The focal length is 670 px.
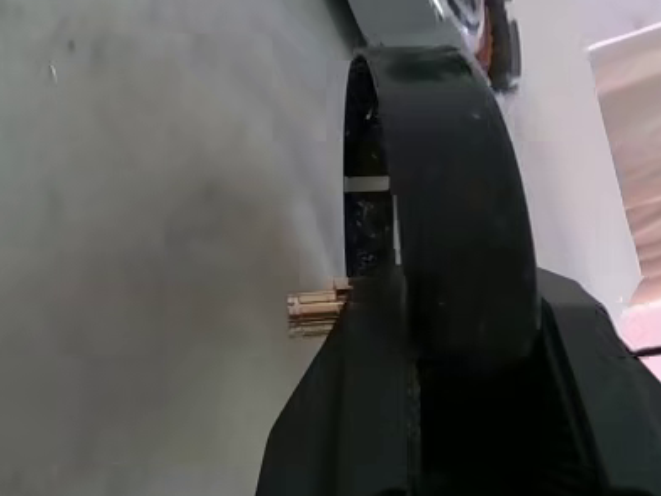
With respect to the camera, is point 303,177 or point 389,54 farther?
point 303,177

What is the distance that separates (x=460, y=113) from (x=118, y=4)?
0.073 meters

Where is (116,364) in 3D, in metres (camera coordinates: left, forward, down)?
(0.032, 0.102, 0.017)

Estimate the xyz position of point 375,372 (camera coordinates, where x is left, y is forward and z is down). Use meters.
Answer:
(-0.004, 0.063, 0.012)

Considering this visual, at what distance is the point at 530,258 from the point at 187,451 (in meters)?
0.068

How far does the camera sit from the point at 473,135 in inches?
2.88

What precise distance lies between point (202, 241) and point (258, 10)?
0.065 m

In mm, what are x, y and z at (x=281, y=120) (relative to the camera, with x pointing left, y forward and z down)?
(11, 157, -30)

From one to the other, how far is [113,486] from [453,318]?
0.059m

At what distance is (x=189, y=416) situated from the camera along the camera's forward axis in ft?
0.365

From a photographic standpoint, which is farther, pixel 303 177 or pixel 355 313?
pixel 303 177

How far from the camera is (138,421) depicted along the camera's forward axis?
0.339 ft

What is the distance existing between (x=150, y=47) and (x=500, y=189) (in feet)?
0.260

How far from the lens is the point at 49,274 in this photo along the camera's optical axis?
0.312 feet

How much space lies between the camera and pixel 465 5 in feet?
0.630

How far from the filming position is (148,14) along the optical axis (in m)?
0.124

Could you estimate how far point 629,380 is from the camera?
6.2cm

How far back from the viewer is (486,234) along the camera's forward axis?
68 millimetres

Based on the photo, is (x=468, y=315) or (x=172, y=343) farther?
(x=172, y=343)

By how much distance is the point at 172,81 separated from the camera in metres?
0.126

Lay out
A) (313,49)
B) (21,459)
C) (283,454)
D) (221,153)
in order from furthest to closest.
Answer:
(313,49)
(221,153)
(21,459)
(283,454)

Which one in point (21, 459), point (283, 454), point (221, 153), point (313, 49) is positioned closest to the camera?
point (283, 454)
